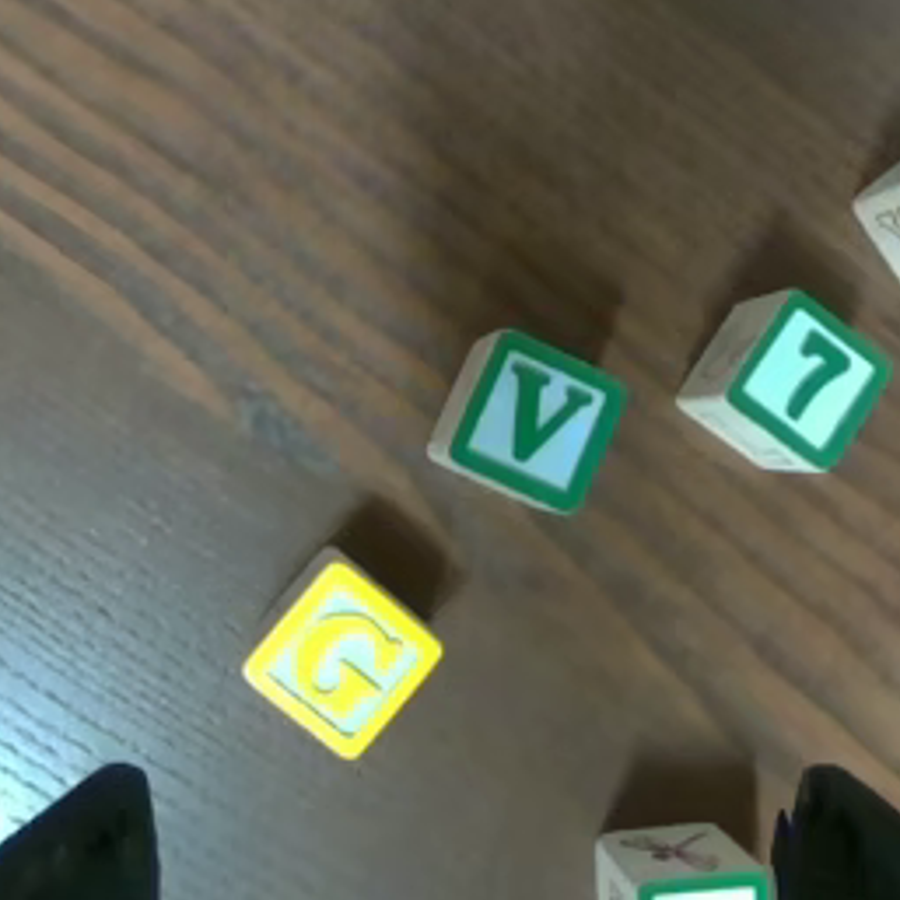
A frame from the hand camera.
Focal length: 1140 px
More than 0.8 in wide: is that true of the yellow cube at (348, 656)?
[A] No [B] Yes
B
